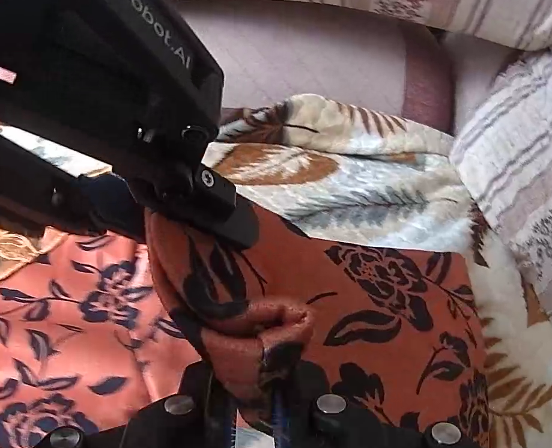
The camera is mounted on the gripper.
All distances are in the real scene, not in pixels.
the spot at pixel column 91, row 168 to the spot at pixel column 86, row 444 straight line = 15.4 in
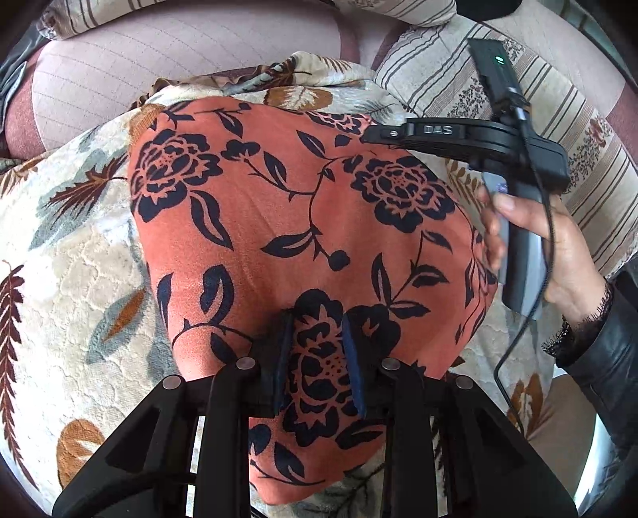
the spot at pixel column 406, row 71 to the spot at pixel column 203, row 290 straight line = 23.0 in
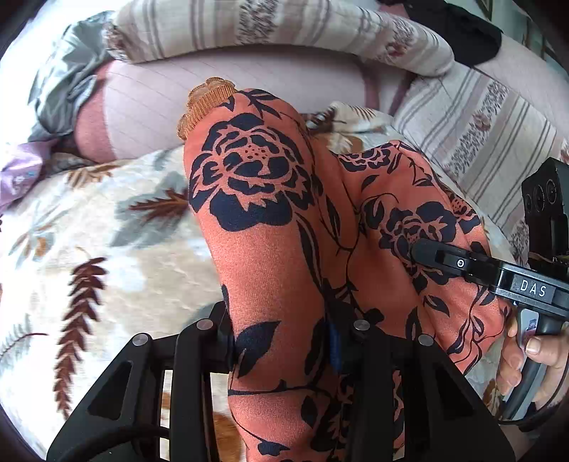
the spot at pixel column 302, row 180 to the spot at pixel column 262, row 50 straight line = 16.5 in
